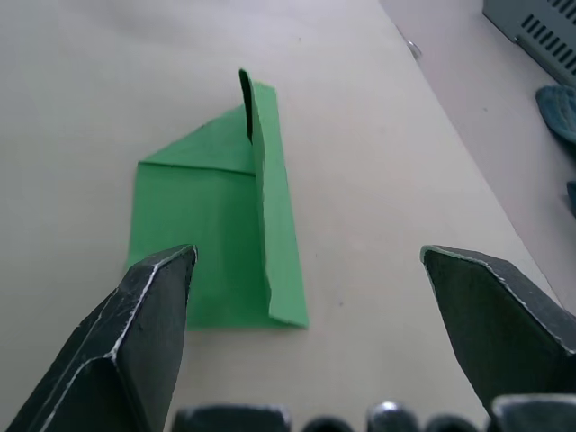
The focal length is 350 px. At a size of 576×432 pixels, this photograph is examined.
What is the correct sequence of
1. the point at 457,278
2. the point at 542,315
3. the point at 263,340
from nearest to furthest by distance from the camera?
1. the point at 542,315
2. the point at 457,278
3. the point at 263,340

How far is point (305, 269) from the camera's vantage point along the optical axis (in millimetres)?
166

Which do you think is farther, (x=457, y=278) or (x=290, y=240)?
(x=290, y=240)

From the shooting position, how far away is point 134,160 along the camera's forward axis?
167 millimetres

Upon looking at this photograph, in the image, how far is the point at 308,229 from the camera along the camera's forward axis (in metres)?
0.180

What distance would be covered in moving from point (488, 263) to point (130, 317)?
0.073 metres

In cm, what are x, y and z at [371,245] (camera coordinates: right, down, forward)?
(4.4, 1.7, 18.9)

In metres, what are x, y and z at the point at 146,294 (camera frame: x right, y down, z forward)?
(-0.027, 0.016, 0.068)

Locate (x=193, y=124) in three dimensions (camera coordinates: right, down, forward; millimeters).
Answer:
(-51, -48, 190)

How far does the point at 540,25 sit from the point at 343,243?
0.412m

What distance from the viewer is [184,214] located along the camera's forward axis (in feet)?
0.491

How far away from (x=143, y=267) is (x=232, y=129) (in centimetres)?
12.6

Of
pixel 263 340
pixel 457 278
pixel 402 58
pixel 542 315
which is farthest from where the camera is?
pixel 402 58

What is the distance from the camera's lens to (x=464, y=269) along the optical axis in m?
0.082

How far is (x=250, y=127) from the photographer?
0.186 metres

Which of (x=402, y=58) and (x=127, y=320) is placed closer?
(x=127, y=320)

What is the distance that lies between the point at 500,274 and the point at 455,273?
1.5 centimetres

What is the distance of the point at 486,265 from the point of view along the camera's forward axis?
7.5cm

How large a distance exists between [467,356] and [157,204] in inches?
4.92

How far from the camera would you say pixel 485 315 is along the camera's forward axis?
7.3 centimetres

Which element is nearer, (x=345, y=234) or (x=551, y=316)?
(x=551, y=316)

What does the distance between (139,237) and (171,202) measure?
20 millimetres

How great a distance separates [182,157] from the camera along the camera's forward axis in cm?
16.3
